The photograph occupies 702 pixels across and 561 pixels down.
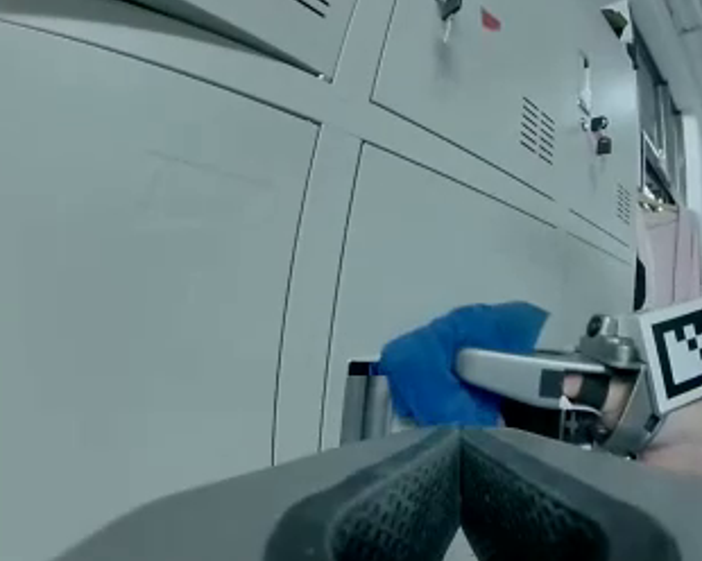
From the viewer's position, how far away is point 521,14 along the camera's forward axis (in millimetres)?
304

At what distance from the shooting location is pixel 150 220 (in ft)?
0.566

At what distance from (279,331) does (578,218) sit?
1.270ft

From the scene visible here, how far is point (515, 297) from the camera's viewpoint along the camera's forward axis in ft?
1.017

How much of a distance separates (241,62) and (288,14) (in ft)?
0.149

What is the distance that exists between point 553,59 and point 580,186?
17.7cm

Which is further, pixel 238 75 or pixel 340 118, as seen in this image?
pixel 340 118

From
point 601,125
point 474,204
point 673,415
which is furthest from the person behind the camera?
point 601,125

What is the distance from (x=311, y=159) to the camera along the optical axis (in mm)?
211

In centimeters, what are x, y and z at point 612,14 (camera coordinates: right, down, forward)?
(47.3, -53.7, 42.6)

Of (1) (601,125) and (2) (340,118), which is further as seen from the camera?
(1) (601,125)

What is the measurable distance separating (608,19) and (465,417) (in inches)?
30.32

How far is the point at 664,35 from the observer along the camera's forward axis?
2.332m

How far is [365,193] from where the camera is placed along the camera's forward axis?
229 mm

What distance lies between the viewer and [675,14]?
2.161 metres

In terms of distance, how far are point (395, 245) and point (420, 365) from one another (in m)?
0.087

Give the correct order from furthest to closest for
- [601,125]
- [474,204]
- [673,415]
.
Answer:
[601,125]
[474,204]
[673,415]

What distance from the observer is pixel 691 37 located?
2249mm

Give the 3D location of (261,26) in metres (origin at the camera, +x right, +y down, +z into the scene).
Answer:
(-0.062, -0.148, 0.181)

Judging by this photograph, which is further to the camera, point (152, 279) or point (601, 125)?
point (601, 125)

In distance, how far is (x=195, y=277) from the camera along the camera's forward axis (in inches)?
7.29

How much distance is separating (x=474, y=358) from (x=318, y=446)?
0.390 ft

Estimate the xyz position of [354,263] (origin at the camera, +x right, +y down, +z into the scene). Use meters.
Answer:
(0.002, -0.011, 0.228)
